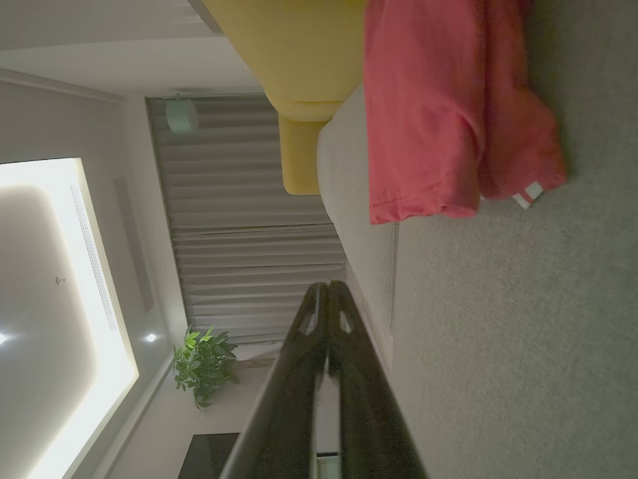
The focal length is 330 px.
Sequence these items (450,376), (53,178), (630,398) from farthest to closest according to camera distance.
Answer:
(53,178), (450,376), (630,398)

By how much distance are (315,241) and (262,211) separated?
2.336 feet

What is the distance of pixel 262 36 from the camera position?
63.7 cm

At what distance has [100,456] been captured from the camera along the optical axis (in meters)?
2.76

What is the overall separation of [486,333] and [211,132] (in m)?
3.79

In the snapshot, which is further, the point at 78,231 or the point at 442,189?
the point at 78,231

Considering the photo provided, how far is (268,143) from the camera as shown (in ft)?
11.85

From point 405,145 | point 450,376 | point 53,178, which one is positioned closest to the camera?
point 405,145

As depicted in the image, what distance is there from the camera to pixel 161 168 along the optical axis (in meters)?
3.68

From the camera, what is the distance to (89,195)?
292.2cm

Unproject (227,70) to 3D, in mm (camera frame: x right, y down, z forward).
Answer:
(-626, -1157, 2342)

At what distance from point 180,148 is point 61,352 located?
2.25 m

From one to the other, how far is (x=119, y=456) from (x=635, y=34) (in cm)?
382.5

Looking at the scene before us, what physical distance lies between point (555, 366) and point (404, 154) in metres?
0.14

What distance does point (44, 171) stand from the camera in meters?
2.55

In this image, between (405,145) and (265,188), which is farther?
(265,188)

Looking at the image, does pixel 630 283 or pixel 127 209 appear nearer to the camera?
pixel 630 283

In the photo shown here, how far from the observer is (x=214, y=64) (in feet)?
7.17

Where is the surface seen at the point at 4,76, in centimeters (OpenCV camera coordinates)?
(-189.7, -98.7, 198.9)

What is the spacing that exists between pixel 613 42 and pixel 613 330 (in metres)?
0.11

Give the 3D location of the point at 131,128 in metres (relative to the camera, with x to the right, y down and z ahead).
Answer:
(-1.953, -1.156, 3.513)

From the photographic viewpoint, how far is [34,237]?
251.2cm

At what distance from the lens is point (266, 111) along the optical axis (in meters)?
3.52
